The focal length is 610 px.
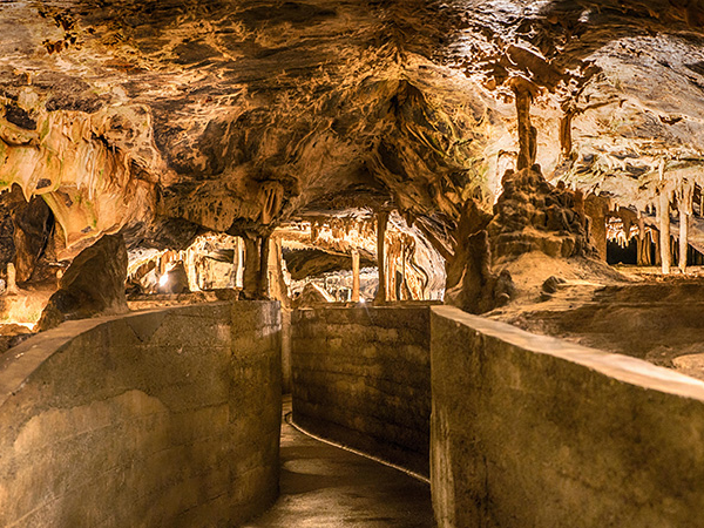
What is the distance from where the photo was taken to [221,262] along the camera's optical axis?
22366mm

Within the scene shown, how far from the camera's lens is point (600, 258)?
5512mm

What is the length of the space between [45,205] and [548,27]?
10.6m

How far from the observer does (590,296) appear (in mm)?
4213

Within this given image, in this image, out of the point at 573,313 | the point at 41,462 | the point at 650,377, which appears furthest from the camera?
the point at 573,313

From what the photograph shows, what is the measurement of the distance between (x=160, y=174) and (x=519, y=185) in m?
6.15

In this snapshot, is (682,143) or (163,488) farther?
(682,143)

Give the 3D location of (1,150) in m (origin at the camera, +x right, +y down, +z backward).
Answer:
(-4.29, -1.39, -7.62)

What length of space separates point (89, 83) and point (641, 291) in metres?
6.15

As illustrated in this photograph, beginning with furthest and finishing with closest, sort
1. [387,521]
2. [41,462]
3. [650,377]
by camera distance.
[387,521] → [41,462] → [650,377]

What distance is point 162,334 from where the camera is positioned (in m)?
4.05

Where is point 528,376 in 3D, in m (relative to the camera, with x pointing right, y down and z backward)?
(0.58, 0.37, -2.00)

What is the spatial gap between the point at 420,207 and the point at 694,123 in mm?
5713

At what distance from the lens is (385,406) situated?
23.0 ft

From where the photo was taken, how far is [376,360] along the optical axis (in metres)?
7.14

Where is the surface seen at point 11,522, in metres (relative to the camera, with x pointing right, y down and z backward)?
(-1.37, 1.04, -2.50)

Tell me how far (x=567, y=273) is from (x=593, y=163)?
6800mm

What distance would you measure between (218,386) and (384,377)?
2.71 metres

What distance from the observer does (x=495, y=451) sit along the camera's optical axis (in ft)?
7.71

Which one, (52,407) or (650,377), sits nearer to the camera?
(650,377)

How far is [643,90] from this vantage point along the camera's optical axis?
701 cm

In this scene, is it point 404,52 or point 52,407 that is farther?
point 404,52

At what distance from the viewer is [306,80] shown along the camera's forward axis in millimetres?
8055
